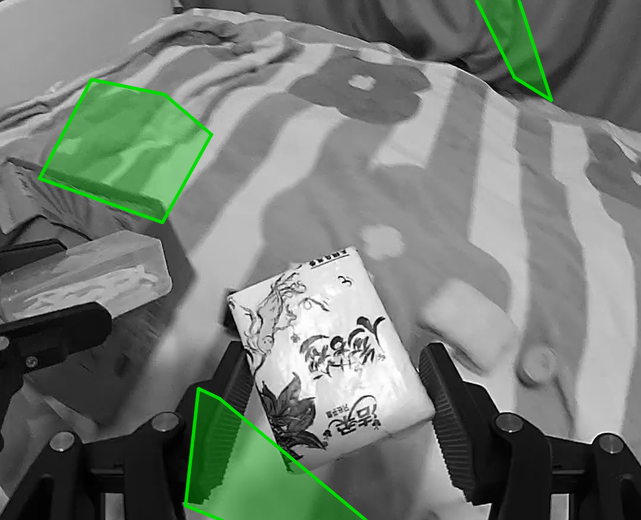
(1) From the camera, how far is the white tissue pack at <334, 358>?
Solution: Approx. 10.2 cm.
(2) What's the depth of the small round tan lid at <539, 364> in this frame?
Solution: Approx. 26.6 cm.
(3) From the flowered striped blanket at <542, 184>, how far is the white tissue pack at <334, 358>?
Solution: Approx. 48.6 cm.
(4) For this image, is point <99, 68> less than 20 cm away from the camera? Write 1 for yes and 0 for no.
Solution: 0
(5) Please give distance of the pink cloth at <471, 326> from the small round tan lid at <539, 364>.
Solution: Approx. 7.6 cm.
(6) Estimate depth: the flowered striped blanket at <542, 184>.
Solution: Approx. 44.7 cm.
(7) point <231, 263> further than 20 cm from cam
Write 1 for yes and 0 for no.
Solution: 1
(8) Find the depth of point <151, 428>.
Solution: Approx. 7.2 cm.
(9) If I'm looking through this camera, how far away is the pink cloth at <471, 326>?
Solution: Approx. 28.0 cm.
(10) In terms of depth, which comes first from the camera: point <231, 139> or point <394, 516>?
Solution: Point <394, 516>.
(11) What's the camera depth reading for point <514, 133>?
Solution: Approx. 56.4 cm.
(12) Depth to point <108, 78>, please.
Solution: Approx. 55.6 cm.
